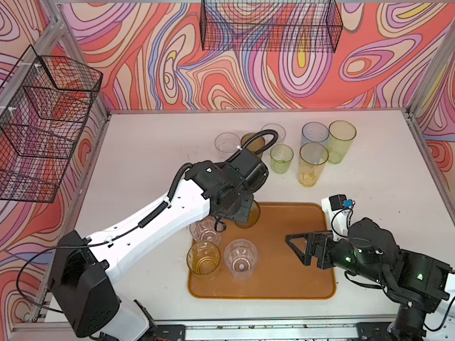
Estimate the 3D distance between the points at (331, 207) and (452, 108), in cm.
65.5
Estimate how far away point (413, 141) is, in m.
1.150
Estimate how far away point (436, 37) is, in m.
1.045
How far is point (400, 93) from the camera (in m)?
1.227
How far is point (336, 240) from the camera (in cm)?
65.5
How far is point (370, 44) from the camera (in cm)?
107.4
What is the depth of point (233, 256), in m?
0.852
